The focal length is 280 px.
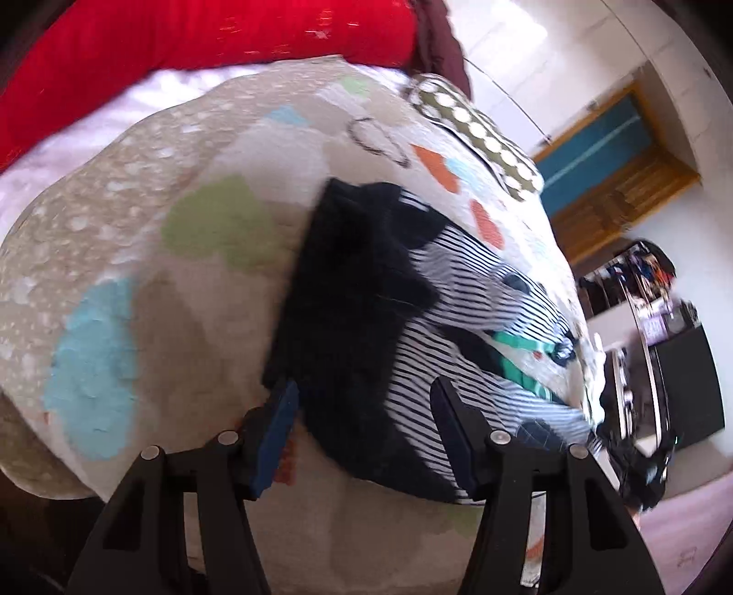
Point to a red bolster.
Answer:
(206, 46)

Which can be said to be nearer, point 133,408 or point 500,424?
point 133,408

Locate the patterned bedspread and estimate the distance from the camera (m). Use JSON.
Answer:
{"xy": [206, 275], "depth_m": 0.148}

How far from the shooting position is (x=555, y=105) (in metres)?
1.25

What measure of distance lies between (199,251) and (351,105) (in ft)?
1.18

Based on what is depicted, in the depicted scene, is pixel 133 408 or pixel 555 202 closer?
pixel 133 408

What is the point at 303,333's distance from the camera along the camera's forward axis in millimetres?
165

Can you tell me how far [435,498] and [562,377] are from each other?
1.093 feet

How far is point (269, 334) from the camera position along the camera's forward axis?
15.8cm

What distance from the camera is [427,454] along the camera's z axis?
0.17 meters

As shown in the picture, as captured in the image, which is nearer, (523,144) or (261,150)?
(261,150)

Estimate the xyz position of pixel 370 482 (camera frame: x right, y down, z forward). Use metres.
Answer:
(0.004, 0.109, 0.152)

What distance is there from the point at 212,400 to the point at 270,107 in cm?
29.5

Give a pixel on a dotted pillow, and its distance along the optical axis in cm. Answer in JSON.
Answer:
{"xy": [481, 132], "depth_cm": 51.1}

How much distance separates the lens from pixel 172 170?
0.508 ft

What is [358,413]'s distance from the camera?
0.16 meters

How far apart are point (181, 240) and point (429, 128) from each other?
507mm

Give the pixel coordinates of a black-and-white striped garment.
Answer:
(462,293)

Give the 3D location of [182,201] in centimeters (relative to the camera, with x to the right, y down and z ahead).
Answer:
(-12.4, -7.2, 15.3)

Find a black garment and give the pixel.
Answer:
[358, 311]

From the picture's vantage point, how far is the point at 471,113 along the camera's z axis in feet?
1.62

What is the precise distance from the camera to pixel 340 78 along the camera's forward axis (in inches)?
14.91

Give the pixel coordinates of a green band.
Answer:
[513, 372]
